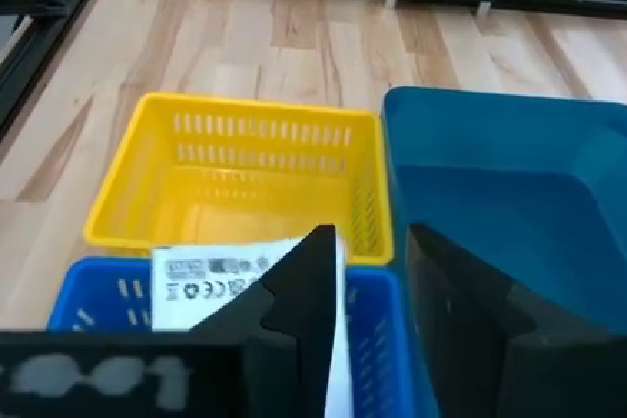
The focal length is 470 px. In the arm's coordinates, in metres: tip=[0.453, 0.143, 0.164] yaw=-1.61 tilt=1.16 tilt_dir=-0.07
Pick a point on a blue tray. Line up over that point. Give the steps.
Blue tray: pixel (103, 298)
Going straight down, the gripper lands: below the image
Offset right in the image ≈ -0.113 m
Offset up in the image ≈ 0.051 m
Image right, in the arm's axes = (cos(yaw), sin(yaw)) = (cos(-1.61), sin(-1.61)) = (-0.039, -0.999)
Image up, in the arm's axes = (-sin(yaw), cos(yaw)) = (0.999, -0.039)
Move = offset right × image right + offset up × image up = -0.113 × (-0.039, -0.999) + 0.051 × (0.999, -0.039) = (0.055, 0.111) m
Goal = tip + move = (0.453, 0.143) + (0.055, 0.111) = (0.508, 0.254) m
Distance to move = √(0.055² + 0.111²) = 0.124 m
Lined up before moving (within 0.02 m)? 0.124 ≥ 0.02, so no
